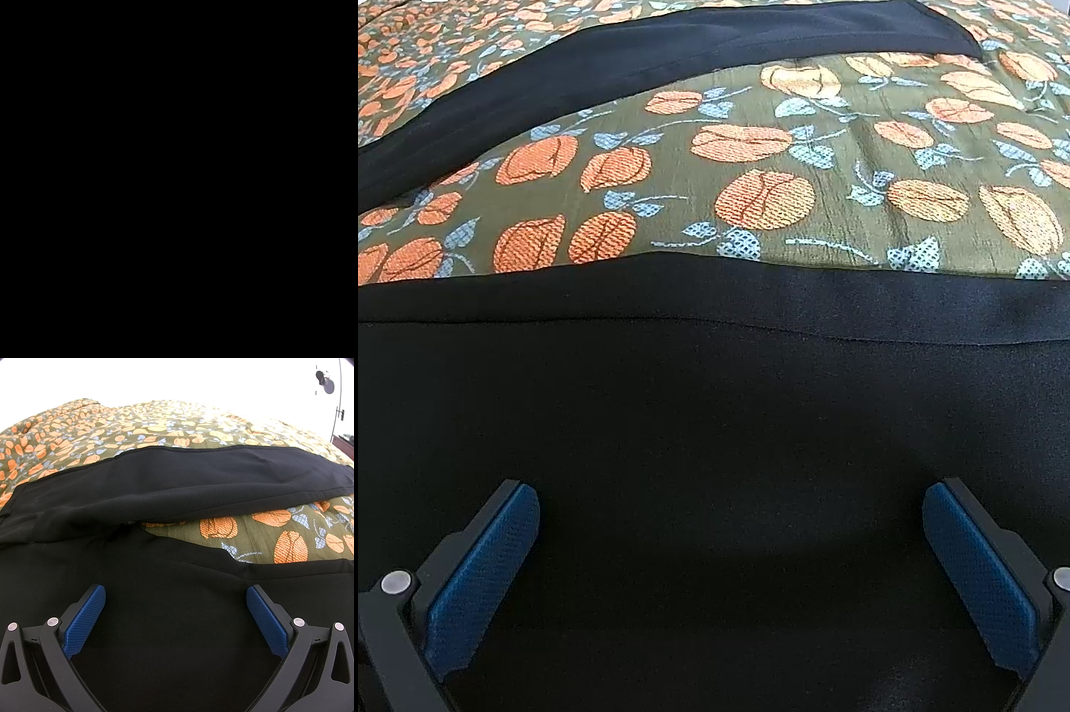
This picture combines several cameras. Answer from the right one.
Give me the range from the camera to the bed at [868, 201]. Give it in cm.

16 centimeters

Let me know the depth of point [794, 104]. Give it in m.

0.22 meters

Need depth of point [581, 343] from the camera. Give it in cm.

14 centimeters

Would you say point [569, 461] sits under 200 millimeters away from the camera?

yes

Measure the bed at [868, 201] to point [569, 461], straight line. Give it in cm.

14 centimeters

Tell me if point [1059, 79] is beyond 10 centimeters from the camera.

yes

